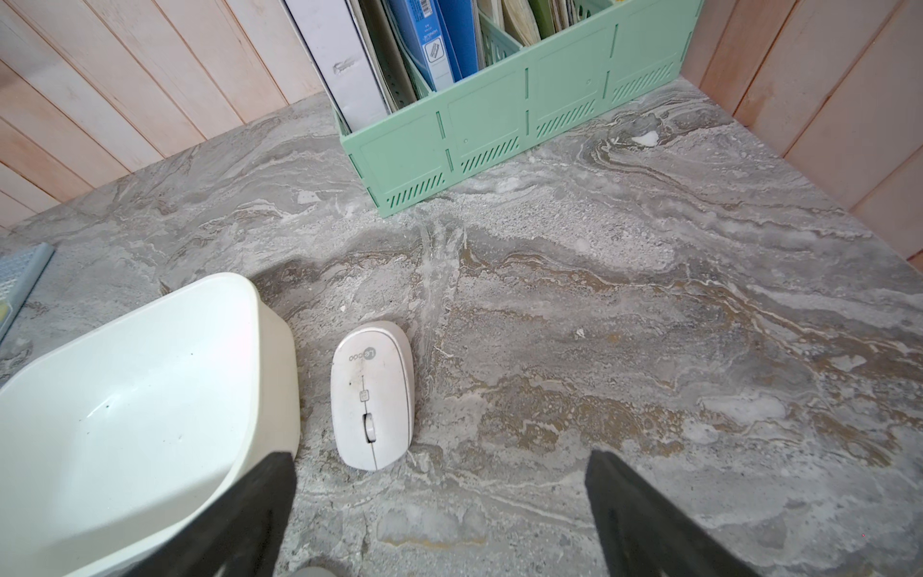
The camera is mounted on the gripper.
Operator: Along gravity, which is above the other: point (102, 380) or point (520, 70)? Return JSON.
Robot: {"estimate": "point (520, 70)"}
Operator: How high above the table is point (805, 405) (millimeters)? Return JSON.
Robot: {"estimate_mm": 0}
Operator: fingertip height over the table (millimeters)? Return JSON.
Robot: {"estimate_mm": 131}
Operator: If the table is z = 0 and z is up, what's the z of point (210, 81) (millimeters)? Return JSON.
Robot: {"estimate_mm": 65}
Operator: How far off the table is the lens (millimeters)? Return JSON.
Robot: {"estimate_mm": 236}
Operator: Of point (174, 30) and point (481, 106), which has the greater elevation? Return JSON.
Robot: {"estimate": "point (174, 30)"}
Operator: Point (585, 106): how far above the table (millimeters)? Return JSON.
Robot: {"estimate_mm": 18}
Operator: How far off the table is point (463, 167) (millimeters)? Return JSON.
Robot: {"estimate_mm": 17}
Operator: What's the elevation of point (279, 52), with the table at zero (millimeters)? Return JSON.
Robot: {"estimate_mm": 63}
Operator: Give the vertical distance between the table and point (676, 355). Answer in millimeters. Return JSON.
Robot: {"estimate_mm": 0}
